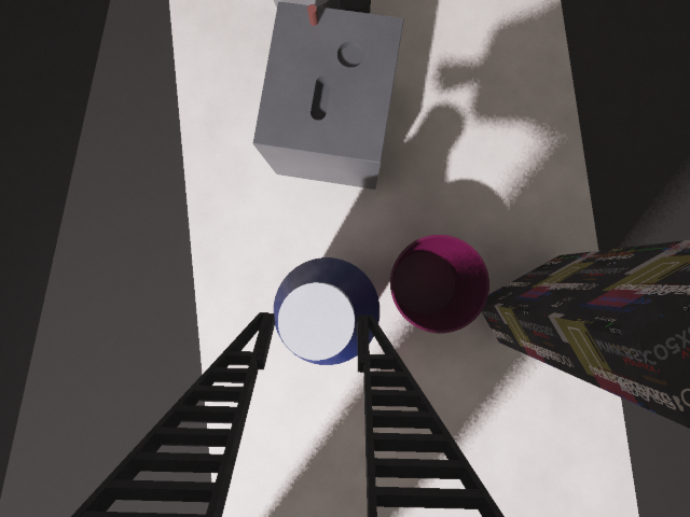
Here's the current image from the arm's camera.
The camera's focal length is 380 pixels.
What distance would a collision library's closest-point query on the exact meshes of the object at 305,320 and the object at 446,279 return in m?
0.010 metres.
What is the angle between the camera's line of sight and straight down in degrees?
4°.
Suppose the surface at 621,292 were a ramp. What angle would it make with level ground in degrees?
90°.
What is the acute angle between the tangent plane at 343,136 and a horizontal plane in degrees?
0°.
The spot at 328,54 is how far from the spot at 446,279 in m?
0.183 metres.
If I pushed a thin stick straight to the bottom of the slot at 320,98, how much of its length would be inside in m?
0.010 metres.
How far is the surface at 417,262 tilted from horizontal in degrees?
0°.
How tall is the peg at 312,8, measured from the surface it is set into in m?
0.012 metres.
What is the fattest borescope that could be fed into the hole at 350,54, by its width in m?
0.017 metres.
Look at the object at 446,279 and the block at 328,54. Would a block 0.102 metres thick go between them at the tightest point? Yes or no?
No.
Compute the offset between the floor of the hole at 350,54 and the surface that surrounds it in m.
0.005 metres.
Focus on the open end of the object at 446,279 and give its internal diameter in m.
0.060 metres.
